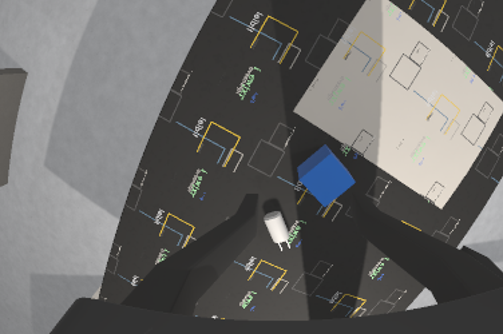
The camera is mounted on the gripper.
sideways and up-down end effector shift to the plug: Left 0.017 meters / down 0.165 meters
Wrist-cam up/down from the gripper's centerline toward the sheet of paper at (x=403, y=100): Up
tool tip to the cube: 0.251 meters
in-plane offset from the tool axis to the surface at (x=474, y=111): Right 0.296 meters / up 0.006 meters
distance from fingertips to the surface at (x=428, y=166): 0.370 meters
